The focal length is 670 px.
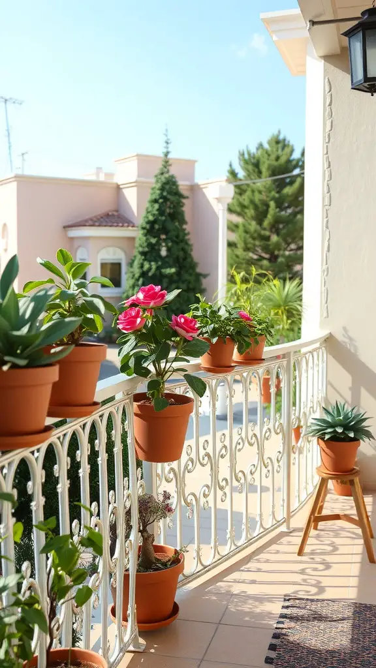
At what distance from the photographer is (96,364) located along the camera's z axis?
1566mm

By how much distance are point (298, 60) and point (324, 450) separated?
10.6ft

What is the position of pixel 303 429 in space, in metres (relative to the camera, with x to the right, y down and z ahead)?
(0.69, 0.57, 3.97)

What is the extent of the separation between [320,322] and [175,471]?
197cm

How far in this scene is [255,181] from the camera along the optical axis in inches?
818

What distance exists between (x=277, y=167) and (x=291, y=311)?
1565 cm

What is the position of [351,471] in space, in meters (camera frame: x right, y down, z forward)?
(0.76, 0.64, 3.13)

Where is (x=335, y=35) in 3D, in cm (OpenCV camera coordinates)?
(81, -164, 368)

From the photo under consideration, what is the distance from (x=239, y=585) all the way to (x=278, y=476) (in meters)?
2.80

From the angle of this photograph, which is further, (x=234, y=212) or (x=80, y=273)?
(x=234, y=212)

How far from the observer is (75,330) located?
1610 mm

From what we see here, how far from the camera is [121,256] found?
1945 cm

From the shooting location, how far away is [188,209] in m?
20.2

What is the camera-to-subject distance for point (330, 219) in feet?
13.6

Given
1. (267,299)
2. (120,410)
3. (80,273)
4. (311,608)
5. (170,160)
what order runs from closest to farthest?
(80,273)
(120,410)
(311,608)
(267,299)
(170,160)

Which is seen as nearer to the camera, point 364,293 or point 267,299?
point 364,293

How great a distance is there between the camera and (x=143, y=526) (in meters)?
2.34

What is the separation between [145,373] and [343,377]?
237cm

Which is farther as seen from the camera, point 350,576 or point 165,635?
point 350,576

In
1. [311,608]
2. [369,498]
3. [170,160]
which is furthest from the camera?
[170,160]

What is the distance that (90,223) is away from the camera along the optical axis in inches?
735

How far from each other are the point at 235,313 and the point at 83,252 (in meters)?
17.1

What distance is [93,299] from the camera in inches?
61.2
